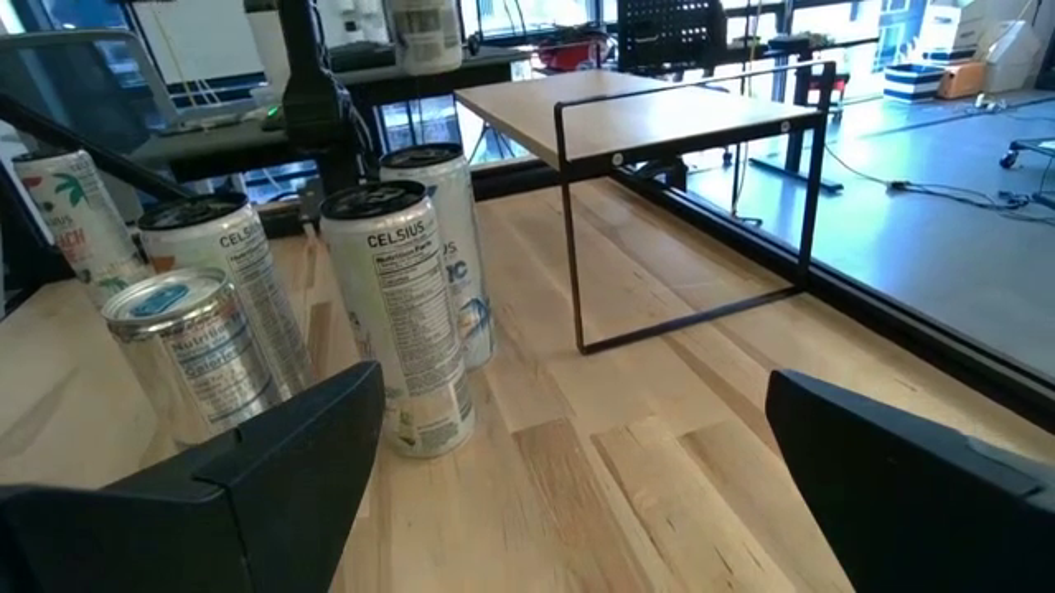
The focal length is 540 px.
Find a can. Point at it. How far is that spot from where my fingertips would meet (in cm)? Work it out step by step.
Where the fingertips would meet: pixel (589, 387), depth ≈ 10.9 cm
Can: pixel (379, 216), depth ≈ 24.9 cm
Forward = object depth - fingertip depth = 24.9 - 10.9 = 14.0 cm
Right of the fingertips ≈ -8.4 cm
Down from the fingertips ≈ -5.6 cm
Straight-line distance = √(forward² + right² + down²) = √(14.0² + (-8.4)² + (-5.6)²) = 17.3 cm
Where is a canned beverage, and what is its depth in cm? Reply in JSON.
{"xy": [56, 173], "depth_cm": 47.8}
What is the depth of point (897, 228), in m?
2.521
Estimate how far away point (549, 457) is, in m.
0.314
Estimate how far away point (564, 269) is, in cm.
53.2
